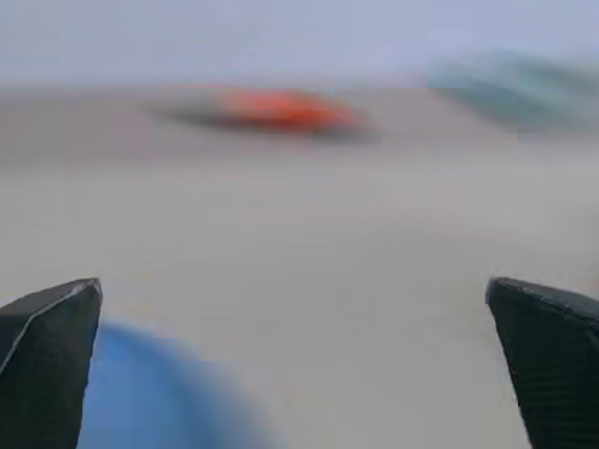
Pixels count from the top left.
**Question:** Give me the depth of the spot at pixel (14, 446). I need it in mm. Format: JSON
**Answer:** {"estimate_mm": 63}

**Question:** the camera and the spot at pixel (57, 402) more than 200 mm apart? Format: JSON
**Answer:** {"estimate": false}

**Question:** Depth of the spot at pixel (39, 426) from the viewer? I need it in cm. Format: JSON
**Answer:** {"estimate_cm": 7.0}

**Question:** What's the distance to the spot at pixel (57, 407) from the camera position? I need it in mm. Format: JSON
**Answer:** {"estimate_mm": 76}

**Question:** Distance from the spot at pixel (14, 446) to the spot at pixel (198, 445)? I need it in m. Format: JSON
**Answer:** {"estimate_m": 0.162}

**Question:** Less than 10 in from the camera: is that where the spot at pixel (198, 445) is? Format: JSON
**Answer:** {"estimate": true}

